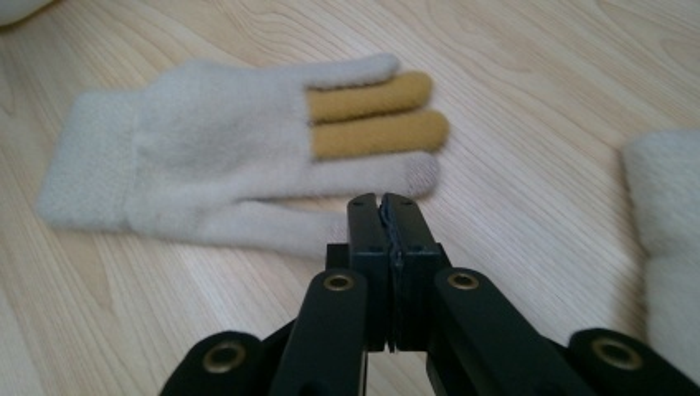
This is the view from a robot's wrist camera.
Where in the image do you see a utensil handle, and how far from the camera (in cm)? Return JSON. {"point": null, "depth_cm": null}
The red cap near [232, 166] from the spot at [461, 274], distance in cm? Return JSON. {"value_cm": null}
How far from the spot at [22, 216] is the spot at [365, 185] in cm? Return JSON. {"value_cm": 18.1}
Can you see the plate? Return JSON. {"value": false}
